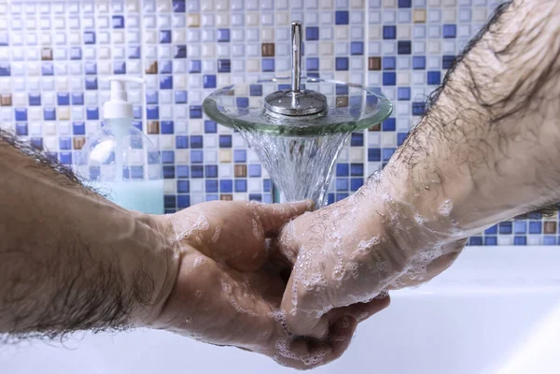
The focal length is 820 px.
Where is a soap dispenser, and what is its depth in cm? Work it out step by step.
Position in the image: (122, 156)
Opposite edges: (109, 78), (134, 209)
Span in pixels = √((134 - 109)² + (209 - 78)²) = 133 px
Physical span ≈ 15.5 cm
Depth = focal length × physical span / span in pixels = 820 × 15.5 / 133 = 95.6 cm
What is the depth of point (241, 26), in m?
0.977
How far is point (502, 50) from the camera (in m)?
0.585
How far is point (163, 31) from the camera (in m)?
0.981
